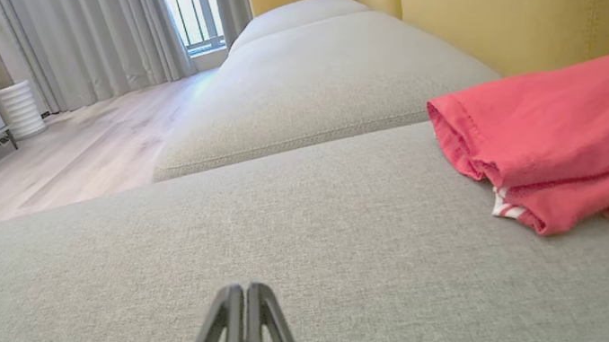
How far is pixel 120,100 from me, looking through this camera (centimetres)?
356.3 centimetres
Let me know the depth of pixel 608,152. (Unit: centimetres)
26.3 centimetres
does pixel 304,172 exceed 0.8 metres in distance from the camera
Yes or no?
No
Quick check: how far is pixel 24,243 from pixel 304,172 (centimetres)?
26.7 centimetres
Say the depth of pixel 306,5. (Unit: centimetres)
224.1 centimetres
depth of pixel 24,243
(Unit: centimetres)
37.7 centimetres
